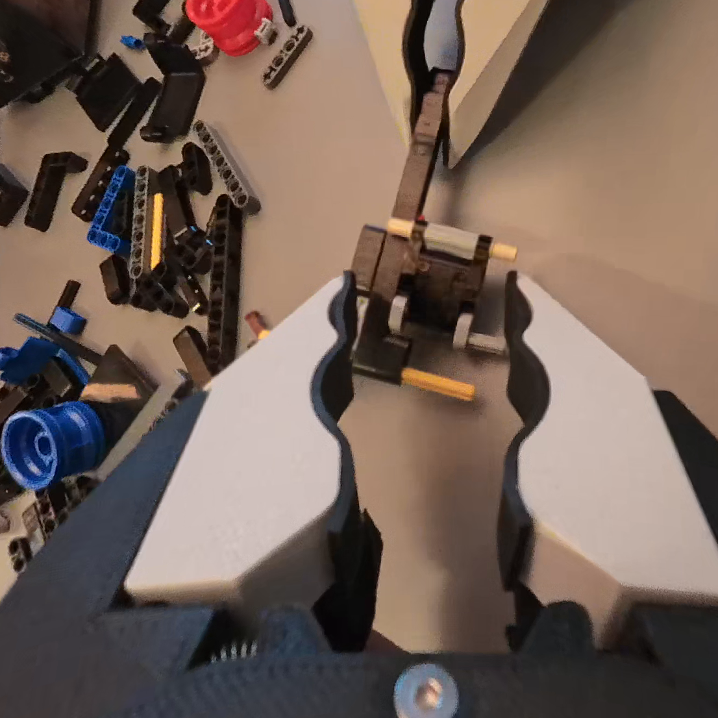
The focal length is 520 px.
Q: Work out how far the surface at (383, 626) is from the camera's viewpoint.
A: I'd say 16.6 centimetres.
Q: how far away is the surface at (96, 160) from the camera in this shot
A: 27.9 centimetres, roughly.
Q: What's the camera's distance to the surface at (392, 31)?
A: Depth: 15.0 centimetres.
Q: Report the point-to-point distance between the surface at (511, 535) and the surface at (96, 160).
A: Approximately 28.5 centimetres.
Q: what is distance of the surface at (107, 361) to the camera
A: 23.3 centimetres or so.
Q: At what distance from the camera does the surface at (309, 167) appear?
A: Roughly 21.3 centimetres from the viewpoint.
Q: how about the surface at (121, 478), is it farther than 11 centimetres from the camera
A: No
